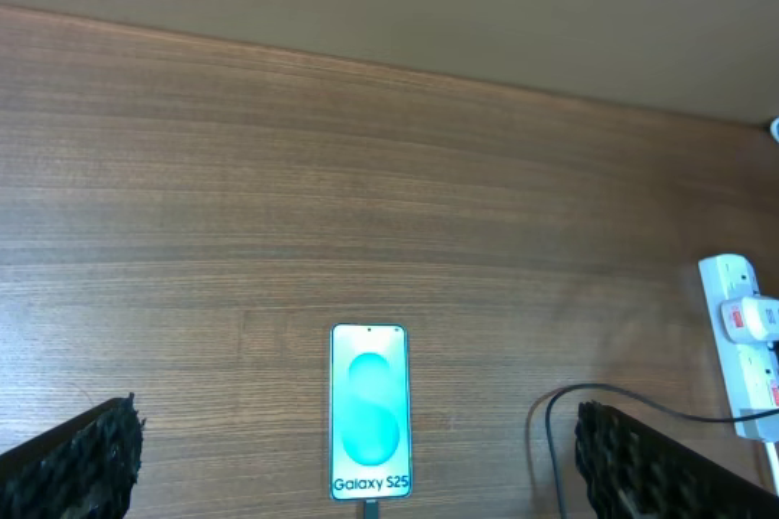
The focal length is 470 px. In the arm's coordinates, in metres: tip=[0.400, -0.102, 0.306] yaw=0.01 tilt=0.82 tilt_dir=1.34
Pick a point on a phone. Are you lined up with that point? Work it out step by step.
Phone: pixel (368, 388)
Going straight down, the gripper lands at: (270, 421)
Offset right in the picture: about 0.083 m
Offset up in the picture: about 0.028 m
Picture right, in the arm's axes = (cos(yaw), sin(yaw)) = (cos(0.01), sin(0.01)) = (1.000, 0.010)
Picture up, in the arm's axes = (-sin(yaw), cos(yaw)) = (-0.010, 1.000)
Move = offset right * picture right + offset up * picture up = 0.083 * (1.000, 0.010) + 0.028 * (-0.010, 1.000) = (0.083, 0.029) m
New position = tip + move = (0.400, -0.102) + (0.083, 0.029) = (0.483, -0.073) m
Length of the move = sqrt(0.083^2 + 0.029^2) = 0.088 m
Lined up (within 0.02 m)? 0.088 >= 0.02, so no
